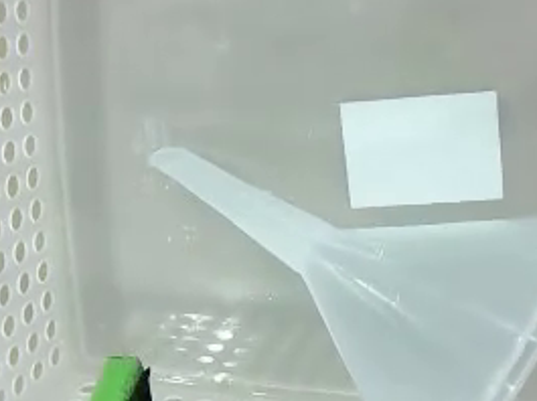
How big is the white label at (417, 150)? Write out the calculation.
Physical size ≈ 5.1 cm
Edge pixels: (344, 156), (500, 145)
Size in pixels = √((500 - 344)² + (156 - 145)²) = 156 px
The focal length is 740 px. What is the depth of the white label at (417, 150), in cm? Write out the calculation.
Depth = focal length · physical size / size in pixels = 740 · 5.1 / 156 = 24.2 cm
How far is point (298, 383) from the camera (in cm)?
26.6
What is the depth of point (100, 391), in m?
0.122
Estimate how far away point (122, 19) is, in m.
0.244
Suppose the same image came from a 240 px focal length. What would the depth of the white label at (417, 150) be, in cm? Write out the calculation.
Depth = focal length · physical size / size in pixels = 240 · 5.1 / 156 = 7.8 cm
